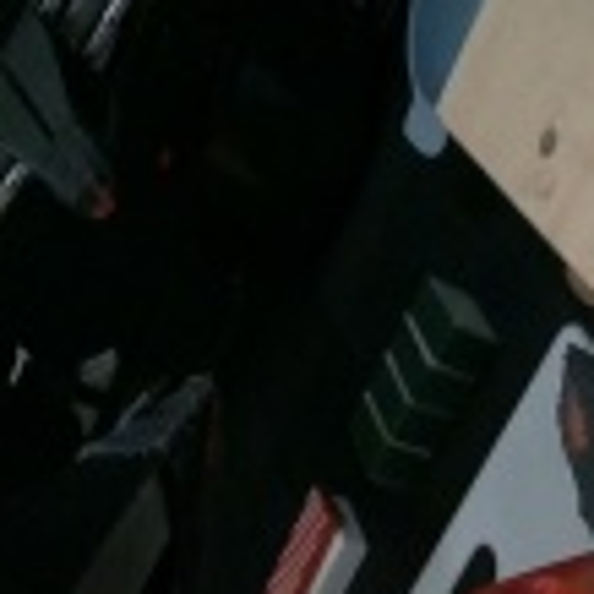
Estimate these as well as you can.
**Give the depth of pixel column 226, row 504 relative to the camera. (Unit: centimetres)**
I'd say 70.0 cm.

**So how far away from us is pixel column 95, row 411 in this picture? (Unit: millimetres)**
The camera is 907 mm from pixel column 95, row 411.

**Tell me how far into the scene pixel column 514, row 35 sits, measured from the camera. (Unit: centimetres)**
36.0 cm, roughly.

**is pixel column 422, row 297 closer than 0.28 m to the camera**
No

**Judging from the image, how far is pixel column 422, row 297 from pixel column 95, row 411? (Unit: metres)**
Close to 0.511 m.

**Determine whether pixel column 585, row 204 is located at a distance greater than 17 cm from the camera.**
Yes

